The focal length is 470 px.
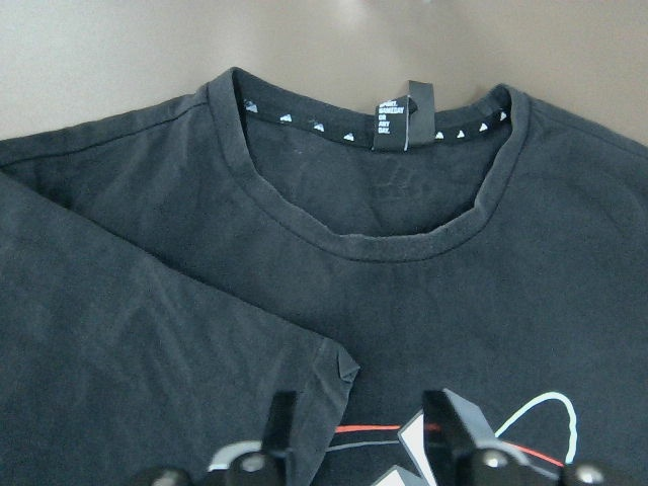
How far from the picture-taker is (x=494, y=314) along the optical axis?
0.279 m

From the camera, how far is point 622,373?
0.936ft

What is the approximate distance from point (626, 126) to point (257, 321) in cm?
31.0

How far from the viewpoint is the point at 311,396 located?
9.28 inches

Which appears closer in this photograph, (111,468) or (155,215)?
(111,468)

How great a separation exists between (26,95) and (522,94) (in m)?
0.304

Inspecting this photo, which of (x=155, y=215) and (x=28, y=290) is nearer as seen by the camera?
(x=28, y=290)

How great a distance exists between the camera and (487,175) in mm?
300

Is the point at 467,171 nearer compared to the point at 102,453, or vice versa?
the point at 102,453

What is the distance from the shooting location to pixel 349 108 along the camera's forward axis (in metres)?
0.299

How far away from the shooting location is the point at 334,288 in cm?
25.9

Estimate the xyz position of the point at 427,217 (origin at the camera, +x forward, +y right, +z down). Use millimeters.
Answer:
(286, 63, -17)

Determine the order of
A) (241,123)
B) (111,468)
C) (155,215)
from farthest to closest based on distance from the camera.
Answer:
1. (241,123)
2. (155,215)
3. (111,468)

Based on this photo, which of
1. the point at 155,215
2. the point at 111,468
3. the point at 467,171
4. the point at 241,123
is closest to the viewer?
the point at 111,468

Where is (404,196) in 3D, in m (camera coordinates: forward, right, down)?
(0.287, 0.049, -0.030)

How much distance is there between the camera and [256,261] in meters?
0.254

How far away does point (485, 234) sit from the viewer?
289mm

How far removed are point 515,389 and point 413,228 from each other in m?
0.109

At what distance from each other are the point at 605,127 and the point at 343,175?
0.694ft

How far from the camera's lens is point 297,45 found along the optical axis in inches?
11.92

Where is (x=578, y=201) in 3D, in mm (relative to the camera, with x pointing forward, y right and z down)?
(311, 168, -29)

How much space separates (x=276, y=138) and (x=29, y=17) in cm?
16.1

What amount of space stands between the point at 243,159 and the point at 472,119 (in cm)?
15.3
